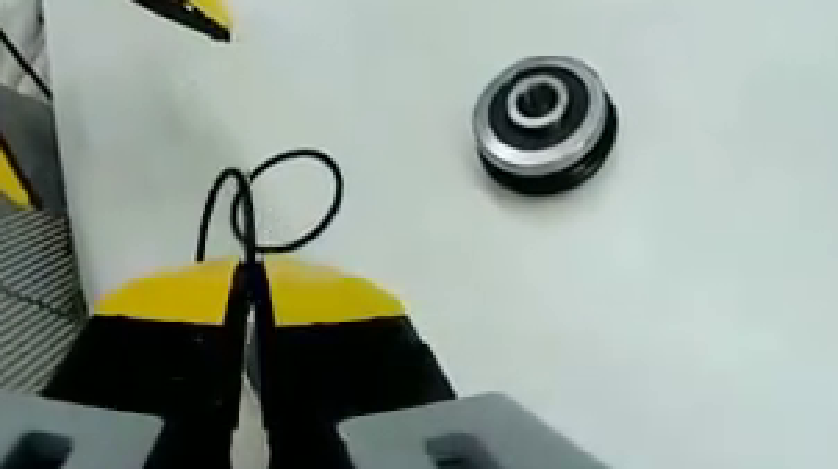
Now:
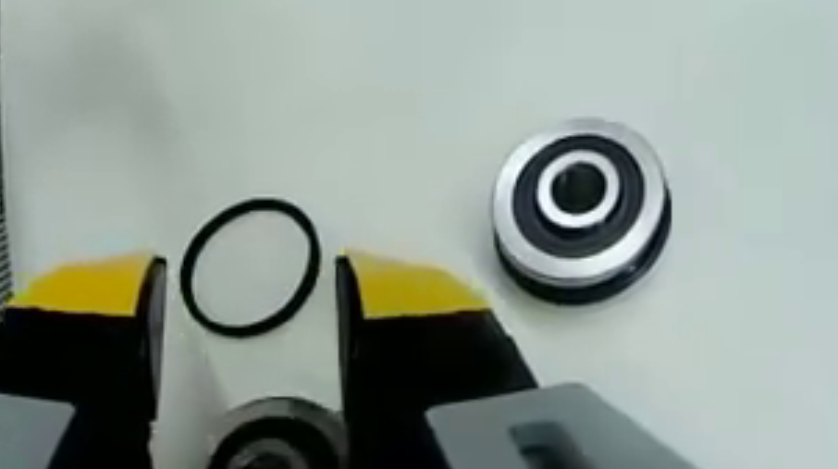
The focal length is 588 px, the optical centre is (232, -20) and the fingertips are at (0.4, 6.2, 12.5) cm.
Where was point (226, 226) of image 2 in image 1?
[266, 175]
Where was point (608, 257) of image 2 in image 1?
[563, 147]
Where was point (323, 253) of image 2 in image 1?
[345, 183]
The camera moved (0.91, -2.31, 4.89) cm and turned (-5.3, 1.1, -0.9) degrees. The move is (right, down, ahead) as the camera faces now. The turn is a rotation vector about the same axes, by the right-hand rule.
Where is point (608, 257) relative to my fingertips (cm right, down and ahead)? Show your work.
In image 1: (563, 147)
Lens distortion: too large to triangulate
Depth by eye ≈ 9.3 cm
Right of the camera ≈ 7.8 cm
Down from the camera ≈ 5.7 cm
Offset = (right, down, depth) − fingertips = (7.8, 5.7, 9.3) − (0.4, 6.2, 12.5) = (7.4, -0.5, -3.2) cm
Between the fingers? no
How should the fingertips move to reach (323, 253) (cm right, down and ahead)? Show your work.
In image 1: (345, 183)
Lens distortion: too large to triangulate
Depth by eye ≈ 14.7 cm
Right of the camera ≈ 2.5 cm
Down from the camera ≈ 7.5 cm
Offset = (right, down, depth) − fingertips = (2.5, 7.5, 14.7) − (0.4, 6.2, 12.5) = (2.1, 1.3, 2.2) cm
Between the fingers? no
